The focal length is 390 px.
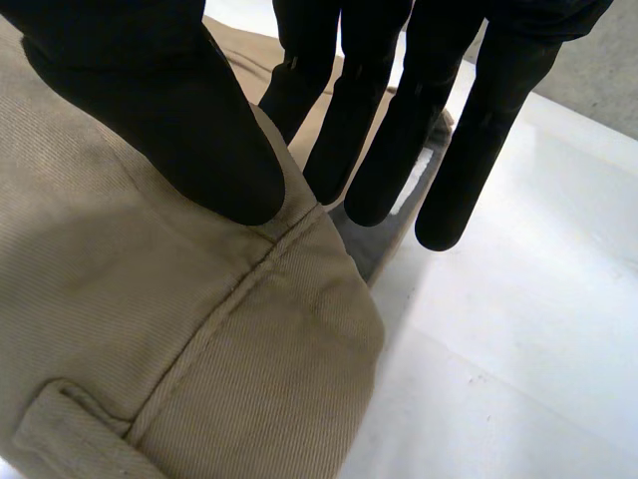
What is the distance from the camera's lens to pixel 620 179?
1.322 feet

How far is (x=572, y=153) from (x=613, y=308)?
246 mm

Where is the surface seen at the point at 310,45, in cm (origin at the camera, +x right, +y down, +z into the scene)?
(-0.2, -6.1, 12.6)

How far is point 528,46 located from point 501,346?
0.143m

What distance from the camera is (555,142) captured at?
1.404 ft

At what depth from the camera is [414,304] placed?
0.624 feet

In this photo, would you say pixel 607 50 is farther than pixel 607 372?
Yes

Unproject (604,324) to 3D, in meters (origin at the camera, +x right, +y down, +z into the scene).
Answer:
(0.166, 0.051, 0.223)

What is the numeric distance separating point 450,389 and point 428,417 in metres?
0.018

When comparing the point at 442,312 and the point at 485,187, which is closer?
the point at 442,312

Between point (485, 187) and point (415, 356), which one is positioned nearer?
point (415, 356)

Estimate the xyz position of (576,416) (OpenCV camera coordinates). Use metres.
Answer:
(0.117, 0.081, 0.174)

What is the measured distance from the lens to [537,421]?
16.6 cm

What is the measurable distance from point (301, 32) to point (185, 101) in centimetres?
7.4

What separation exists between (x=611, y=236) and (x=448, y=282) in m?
0.187

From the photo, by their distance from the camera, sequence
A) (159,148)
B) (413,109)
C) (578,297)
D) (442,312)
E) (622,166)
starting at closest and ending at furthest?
1. (159,148)
2. (413,109)
3. (442,312)
4. (578,297)
5. (622,166)

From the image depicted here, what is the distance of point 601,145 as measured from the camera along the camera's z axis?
0.476 m

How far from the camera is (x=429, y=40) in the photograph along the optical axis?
0.110 m

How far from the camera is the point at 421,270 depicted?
0.209m

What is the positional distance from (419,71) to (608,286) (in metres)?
0.222

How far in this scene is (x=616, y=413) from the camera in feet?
0.596

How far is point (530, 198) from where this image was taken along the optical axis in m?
0.309

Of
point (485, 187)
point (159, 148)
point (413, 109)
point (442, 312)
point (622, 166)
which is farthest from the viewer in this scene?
point (622, 166)
